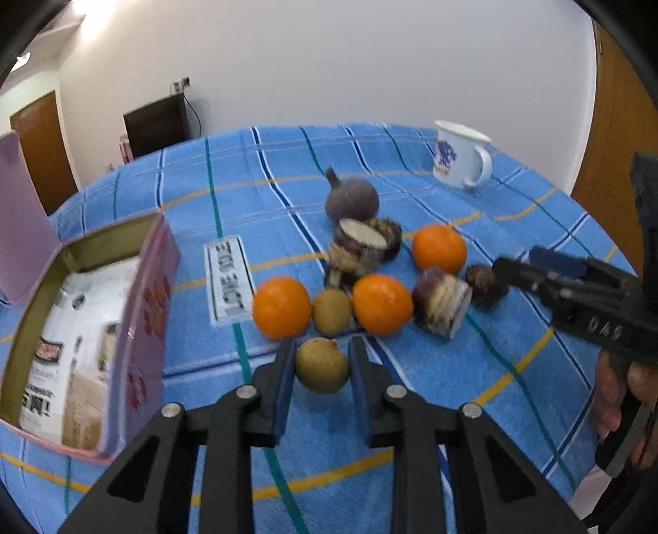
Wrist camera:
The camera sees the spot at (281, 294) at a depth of 14.2 centimetres.
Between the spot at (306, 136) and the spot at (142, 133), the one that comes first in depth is the spot at (306, 136).
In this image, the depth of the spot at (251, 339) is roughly 15.2 centimetres.
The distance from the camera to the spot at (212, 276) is 19.2 centimetres.
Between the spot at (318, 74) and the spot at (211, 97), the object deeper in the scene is the spot at (211, 97).
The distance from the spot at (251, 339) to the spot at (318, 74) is 139.2 centimetres.
